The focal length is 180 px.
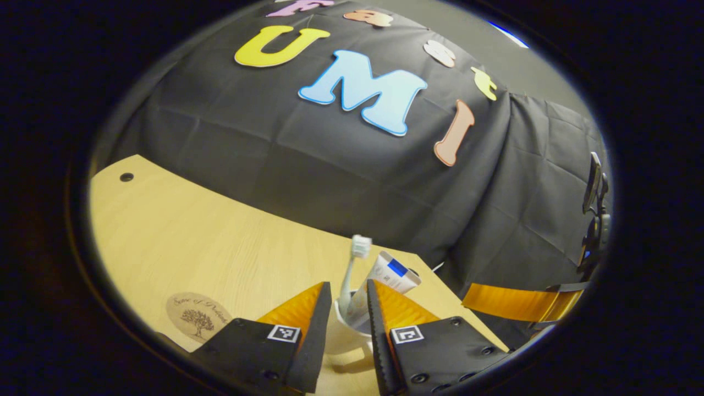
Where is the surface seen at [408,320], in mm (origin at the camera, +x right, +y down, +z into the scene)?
(32, 78, 73)

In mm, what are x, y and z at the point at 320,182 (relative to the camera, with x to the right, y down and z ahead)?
(-113, -72, 616)

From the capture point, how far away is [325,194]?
2.082 ft

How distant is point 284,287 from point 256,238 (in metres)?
0.153

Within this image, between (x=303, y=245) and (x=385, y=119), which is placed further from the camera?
(x=385, y=119)

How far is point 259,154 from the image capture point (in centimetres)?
53.0

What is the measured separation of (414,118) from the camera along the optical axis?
1.914ft

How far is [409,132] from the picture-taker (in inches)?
23.77

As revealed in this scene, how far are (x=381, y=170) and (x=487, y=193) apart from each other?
2.118 ft

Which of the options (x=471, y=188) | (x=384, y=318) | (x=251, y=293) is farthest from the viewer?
(x=471, y=188)

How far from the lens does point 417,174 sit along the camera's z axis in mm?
672

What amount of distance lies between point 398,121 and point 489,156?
1.799 feet

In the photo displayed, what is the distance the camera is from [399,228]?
0.757m

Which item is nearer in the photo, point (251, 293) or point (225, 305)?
point (225, 305)

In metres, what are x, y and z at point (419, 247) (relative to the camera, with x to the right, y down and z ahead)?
(0.346, 0.281, 0.824)

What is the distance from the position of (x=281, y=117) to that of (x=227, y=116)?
221 millimetres

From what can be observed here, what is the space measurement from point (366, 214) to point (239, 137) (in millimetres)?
597

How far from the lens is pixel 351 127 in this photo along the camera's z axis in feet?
1.891

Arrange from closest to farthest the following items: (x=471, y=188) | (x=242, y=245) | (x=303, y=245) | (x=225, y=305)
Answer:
(x=225, y=305) → (x=242, y=245) → (x=303, y=245) → (x=471, y=188)

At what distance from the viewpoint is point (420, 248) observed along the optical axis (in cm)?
82.6

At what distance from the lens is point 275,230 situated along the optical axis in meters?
0.422

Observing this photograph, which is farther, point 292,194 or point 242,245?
point 292,194

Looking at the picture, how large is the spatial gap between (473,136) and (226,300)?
1031 mm
